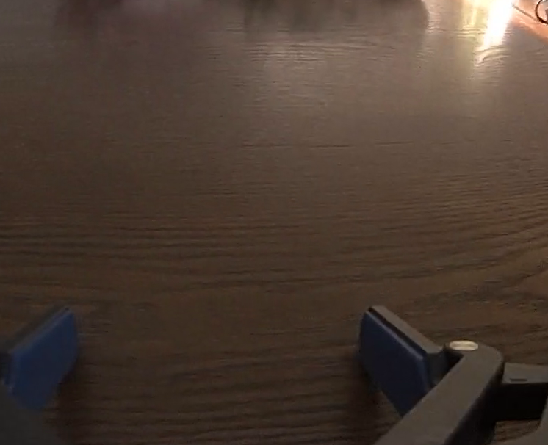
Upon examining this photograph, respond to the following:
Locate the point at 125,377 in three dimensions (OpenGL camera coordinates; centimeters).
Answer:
(-4.4, -4.7, -15.7)

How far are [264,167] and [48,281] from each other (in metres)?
0.107

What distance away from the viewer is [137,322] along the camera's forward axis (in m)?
0.173

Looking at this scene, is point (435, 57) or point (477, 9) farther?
point (477, 9)

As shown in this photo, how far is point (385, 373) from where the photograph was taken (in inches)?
5.54

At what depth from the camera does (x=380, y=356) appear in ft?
0.474

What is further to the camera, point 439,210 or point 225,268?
point 439,210

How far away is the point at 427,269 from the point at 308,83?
149 mm

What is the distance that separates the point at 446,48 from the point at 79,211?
28.7 cm

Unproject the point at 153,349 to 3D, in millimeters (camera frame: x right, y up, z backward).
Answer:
(-37, -40, -166)

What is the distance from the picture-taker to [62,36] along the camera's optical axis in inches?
13.73

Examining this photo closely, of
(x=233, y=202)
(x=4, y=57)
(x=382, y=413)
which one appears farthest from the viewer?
(x=4, y=57)

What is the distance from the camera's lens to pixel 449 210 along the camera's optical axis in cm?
22.9

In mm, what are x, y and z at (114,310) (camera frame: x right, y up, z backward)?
(-52, -30, -176)

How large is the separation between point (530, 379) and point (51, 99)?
0.890 ft

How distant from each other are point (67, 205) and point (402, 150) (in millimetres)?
158

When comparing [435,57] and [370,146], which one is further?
[435,57]

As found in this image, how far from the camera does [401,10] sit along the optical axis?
427 millimetres

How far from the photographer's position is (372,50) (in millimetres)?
353

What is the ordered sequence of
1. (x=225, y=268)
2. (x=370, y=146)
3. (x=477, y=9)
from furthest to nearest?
(x=477, y=9), (x=370, y=146), (x=225, y=268)

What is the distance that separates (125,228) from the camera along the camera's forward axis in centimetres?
20.7

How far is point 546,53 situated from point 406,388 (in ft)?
1.207

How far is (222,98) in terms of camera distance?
0.949ft
